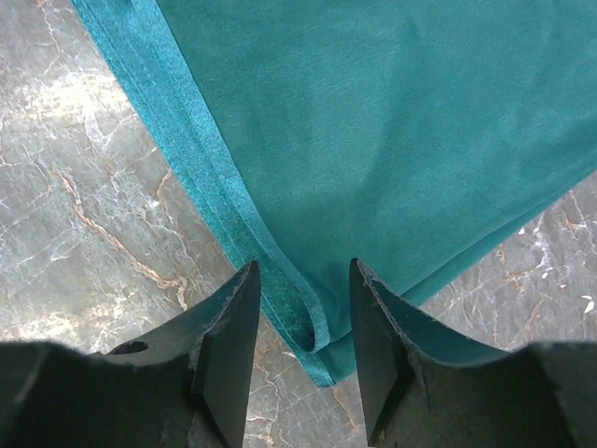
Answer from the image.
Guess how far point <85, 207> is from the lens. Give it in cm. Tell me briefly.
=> 15.6 centimetres.
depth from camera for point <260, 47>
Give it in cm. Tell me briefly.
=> The camera is 16.5 centimetres from point <260, 47>.
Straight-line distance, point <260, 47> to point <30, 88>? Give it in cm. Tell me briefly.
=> Roughly 8.6 centimetres.
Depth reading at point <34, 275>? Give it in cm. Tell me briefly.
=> Depth: 15.4 centimetres.
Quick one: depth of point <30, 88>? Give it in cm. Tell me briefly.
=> Its depth is about 14.7 centimetres.
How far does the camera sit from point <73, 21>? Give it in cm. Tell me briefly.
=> Maybe 14.8 centimetres.
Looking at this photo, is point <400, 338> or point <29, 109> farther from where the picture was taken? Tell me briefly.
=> Point <29, 109> is farther.
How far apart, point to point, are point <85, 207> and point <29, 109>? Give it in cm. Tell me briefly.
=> About 3.9 centimetres, straight-line.
